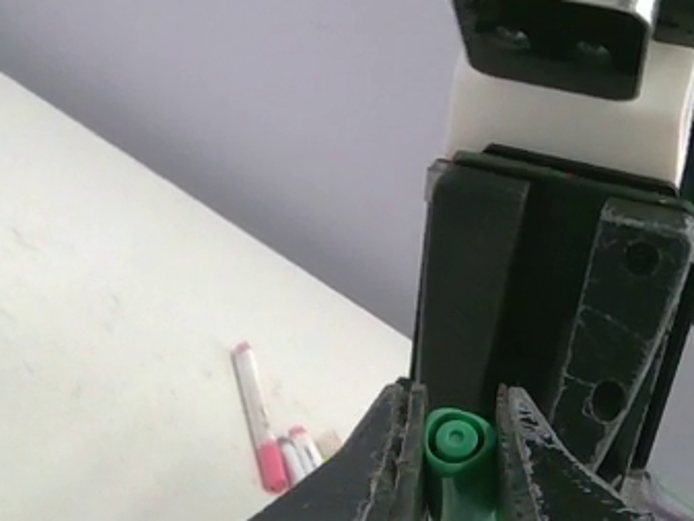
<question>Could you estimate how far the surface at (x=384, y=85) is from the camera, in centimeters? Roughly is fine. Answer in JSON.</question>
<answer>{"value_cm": 69}</answer>
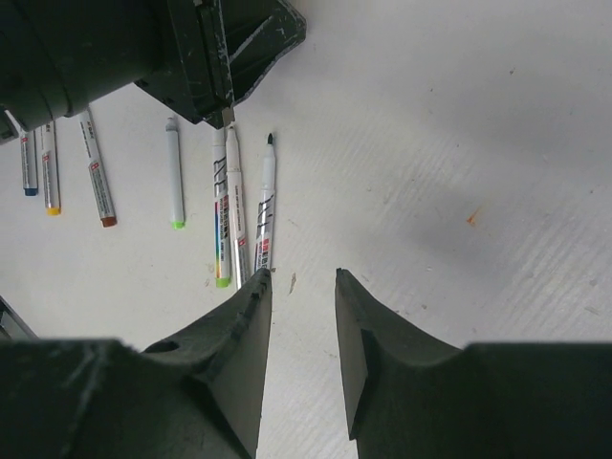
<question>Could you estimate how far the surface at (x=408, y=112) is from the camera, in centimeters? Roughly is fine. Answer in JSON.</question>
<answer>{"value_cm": 21}</answer>
